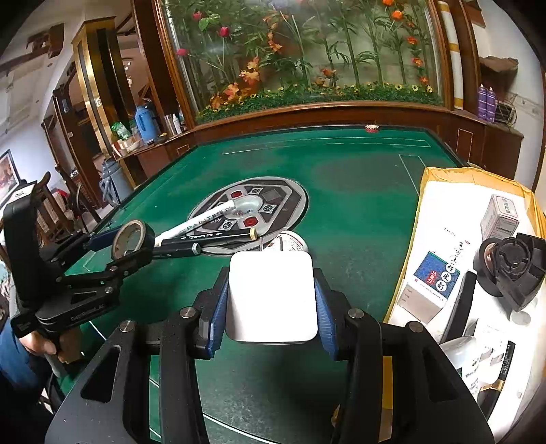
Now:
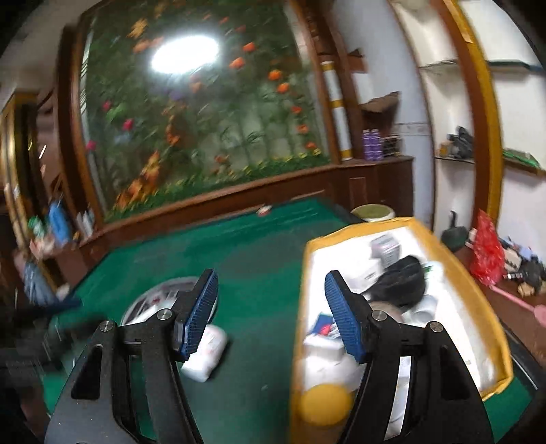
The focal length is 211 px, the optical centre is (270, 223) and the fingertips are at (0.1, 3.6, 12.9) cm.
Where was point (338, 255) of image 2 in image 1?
[455, 195]
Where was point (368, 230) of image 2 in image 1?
[489, 182]
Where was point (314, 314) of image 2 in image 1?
[424, 251]
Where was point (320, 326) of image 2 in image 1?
[428, 269]
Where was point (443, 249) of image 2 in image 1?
out of view
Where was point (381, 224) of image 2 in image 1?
[501, 182]
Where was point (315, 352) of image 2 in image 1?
[413, 301]
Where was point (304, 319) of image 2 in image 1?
[413, 253]
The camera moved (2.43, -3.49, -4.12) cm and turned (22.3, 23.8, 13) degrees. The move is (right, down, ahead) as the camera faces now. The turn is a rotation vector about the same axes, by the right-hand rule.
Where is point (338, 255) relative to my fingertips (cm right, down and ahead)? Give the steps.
In image 1: (455, 195)
Lens distortion: too large to triangulate
Estimated depth ≈ 29.8 cm
Right of the camera ≈ 10.0 cm
Down from the camera ≈ 4.7 cm
From the fingertips = (right, down, depth) − fingertips = (10.0, 4.7, 29.8) − (0.1, 3.6, 12.9) = (9.9, 1.1, 16.9) cm
Between the fingers? no
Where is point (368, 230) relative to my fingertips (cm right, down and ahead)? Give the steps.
In image 1: (489, 182)
Lens distortion: too large to triangulate
Estimated depth ≈ 31.2 cm
Right of the camera ≈ 15.7 cm
Down from the camera ≈ 1.1 cm
From the fingertips = (right, down, depth) − fingertips = (15.7, 1.1, 31.2) − (0.1, 3.6, 12.9) = (15.6, -2.5, 18.3) cm
Between the fingers? no
